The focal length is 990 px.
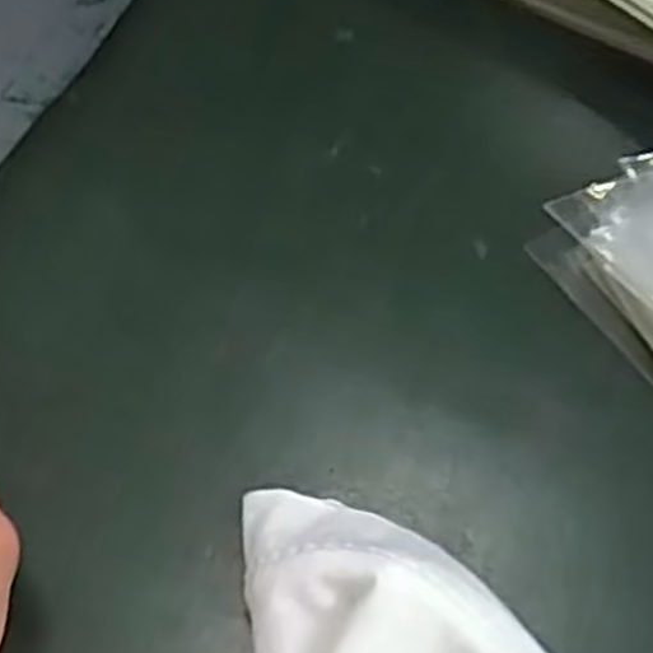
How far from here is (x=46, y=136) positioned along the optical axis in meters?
0.19

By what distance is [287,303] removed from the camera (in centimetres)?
17.5

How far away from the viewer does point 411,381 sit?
0.17 m

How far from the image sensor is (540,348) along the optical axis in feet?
0.54

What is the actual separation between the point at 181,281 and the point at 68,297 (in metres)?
0.02

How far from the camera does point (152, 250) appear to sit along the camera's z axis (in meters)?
0.18

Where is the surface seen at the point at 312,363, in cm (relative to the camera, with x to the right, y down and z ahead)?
(-0.2, 0.6, 16.7)

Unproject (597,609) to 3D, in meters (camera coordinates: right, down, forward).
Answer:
(0.042, 0.044, 0.154)

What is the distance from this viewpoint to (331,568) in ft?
0.42

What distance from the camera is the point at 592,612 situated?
0.504 ft

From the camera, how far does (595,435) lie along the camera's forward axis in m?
0.16

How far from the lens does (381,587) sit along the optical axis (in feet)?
0.41

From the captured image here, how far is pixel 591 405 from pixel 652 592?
3.0 centimetres

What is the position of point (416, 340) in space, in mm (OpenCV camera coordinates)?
(15, 3, 168)

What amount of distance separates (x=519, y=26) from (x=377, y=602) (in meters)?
0.13
